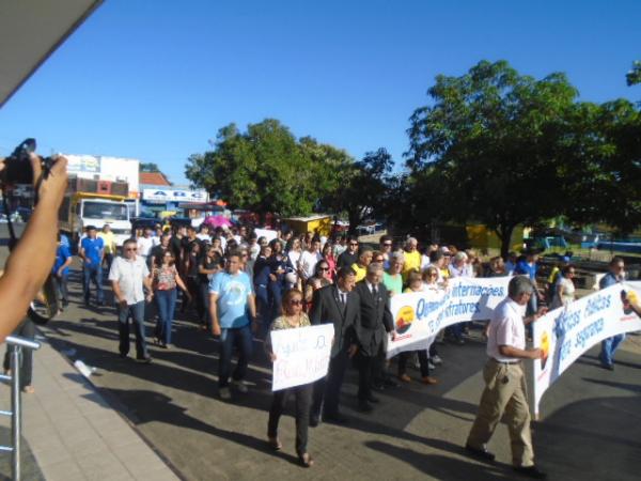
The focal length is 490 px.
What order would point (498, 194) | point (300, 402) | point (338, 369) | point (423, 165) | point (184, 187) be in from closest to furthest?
point (300, 402) < point (338, 369) < point (498, 194) < point (423, 165) < point (184, 187)

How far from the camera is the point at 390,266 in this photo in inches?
279

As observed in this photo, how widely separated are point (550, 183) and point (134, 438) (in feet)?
62.1

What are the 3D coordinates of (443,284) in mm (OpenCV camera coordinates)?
(1875, 674, 7477)

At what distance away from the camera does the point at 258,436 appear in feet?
16.1

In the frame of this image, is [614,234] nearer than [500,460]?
No

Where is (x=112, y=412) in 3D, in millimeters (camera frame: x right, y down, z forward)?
(-2252, 1858, 5332)

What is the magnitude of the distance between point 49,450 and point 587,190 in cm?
1954

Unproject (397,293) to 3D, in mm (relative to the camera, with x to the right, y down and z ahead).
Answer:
(1077, 735, 6840)

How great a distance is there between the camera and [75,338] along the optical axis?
838cm

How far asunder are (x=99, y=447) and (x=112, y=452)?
0.18 metres

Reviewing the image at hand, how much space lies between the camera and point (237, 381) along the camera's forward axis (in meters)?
6.12

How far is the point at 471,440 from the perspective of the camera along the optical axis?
4.66 meters

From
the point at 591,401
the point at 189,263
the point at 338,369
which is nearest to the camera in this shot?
the point at 338,369

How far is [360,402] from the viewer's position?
5652 mm

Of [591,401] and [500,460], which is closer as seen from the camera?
[500,460]

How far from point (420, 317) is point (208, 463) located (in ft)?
11.2

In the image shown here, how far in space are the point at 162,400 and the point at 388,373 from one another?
10.0 ft

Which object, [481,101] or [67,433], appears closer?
[67,433]

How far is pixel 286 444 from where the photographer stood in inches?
188

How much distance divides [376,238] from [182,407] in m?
41.2

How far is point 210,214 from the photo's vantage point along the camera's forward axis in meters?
39.9

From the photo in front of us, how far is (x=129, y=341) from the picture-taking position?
7953mm
